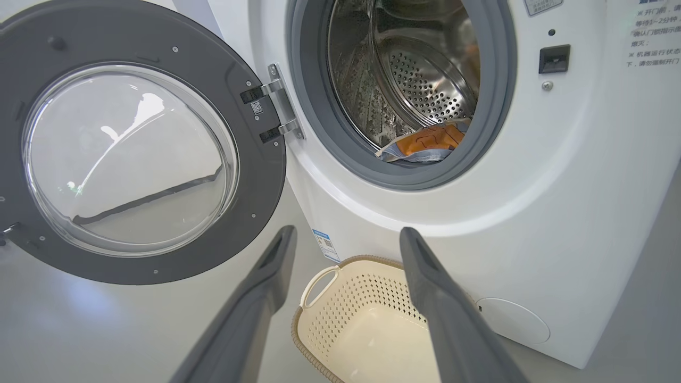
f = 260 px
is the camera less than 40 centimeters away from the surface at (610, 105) yes
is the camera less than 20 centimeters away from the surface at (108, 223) no
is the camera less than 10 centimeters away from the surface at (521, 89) no
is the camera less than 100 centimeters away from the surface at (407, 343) yes
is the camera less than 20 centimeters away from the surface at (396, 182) no
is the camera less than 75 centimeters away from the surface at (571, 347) yes
